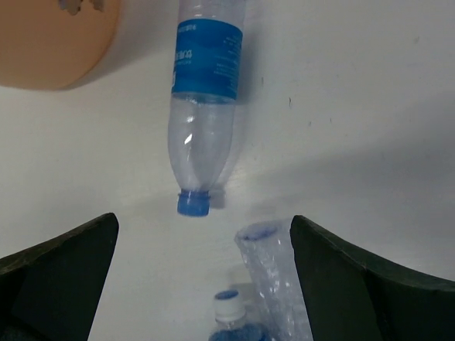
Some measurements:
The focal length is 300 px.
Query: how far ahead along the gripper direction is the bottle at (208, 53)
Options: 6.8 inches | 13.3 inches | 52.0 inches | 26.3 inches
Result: 6.8 inches
